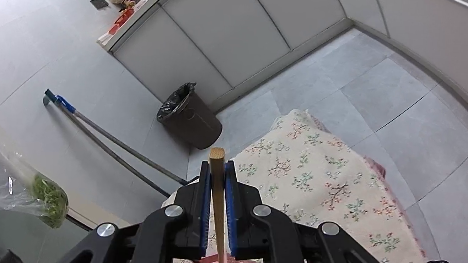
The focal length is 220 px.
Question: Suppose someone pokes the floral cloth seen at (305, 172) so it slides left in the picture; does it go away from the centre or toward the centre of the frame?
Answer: toward the centre

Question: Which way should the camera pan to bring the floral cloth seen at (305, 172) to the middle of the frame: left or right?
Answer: right

